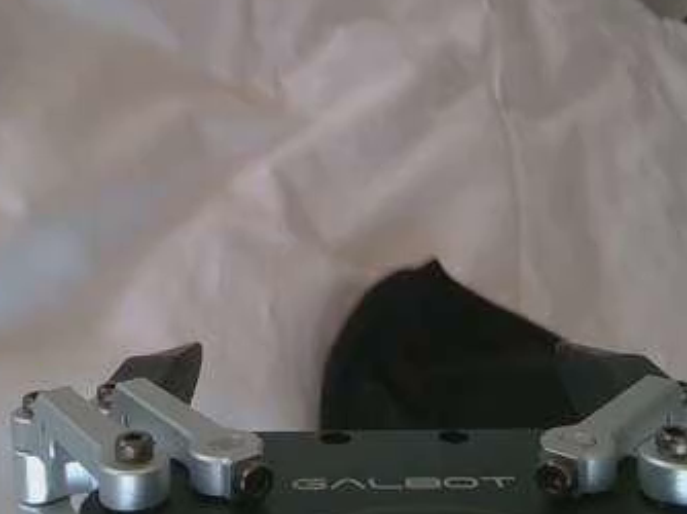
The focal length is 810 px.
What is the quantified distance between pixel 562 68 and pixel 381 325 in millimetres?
570

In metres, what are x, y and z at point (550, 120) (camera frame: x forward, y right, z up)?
(0.699, 0.180, 0.119)

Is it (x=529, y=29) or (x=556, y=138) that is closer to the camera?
(x=556, y=138)

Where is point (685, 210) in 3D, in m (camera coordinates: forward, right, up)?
(0.749, 0.316, 0.043)

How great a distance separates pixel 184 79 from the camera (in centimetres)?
43.0

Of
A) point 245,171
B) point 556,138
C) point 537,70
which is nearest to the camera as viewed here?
point 245,171

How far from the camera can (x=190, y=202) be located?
1.190 ft

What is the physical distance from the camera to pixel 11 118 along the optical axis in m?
0.320

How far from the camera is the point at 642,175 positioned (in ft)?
2.447

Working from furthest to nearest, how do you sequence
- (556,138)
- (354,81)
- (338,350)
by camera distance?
(556,138)
(354,81)
(338,350)

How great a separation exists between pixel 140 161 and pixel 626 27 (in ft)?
3.254

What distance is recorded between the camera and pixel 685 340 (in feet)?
1.849

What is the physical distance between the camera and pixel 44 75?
0.351 meters

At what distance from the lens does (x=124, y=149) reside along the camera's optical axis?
1.163 ft

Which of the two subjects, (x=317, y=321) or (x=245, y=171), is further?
(x=245, y=171)

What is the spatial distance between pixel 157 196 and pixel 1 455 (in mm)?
142

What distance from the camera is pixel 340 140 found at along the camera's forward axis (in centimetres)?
46.7

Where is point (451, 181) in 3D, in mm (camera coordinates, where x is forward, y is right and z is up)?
(502, 67, 47)

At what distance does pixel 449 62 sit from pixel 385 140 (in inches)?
6.59

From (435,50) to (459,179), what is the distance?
159 millimetres

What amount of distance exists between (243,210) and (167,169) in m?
0.040

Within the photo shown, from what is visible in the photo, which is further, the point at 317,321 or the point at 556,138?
the point at 556,138

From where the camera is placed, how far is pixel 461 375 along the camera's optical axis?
35.4cm
